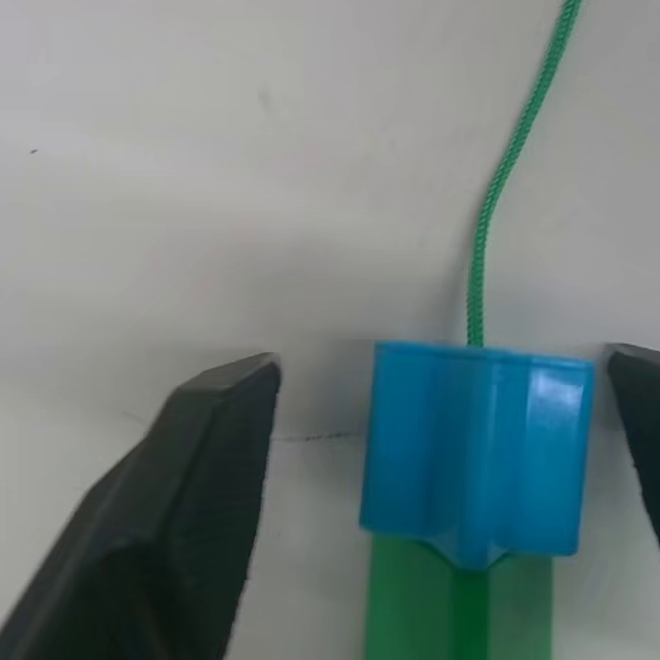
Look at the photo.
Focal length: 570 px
Input: How broad is the light blue plastic block at pixel x=478, y=431? Give it in centimetres.
Output: Approximately 3.2 cm.
Input: The light blue plastic block at pixel x=478, y=431 — depth? Give it in centimetres.
Output: Approximately 7.7 cm.
